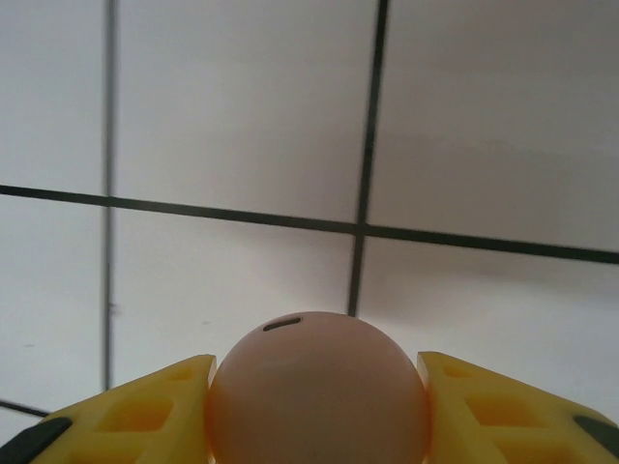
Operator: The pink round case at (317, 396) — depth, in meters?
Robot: Estimated at 0.070m.
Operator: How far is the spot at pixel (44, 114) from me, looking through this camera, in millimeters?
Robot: About 152mm from the camera.
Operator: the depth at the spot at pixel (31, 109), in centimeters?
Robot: 15.3cm.
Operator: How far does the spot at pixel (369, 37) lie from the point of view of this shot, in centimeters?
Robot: Depth: 12.0cm.
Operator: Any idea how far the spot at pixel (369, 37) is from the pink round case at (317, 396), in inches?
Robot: They're about 4.2in apart.
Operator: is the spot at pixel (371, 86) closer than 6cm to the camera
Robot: No
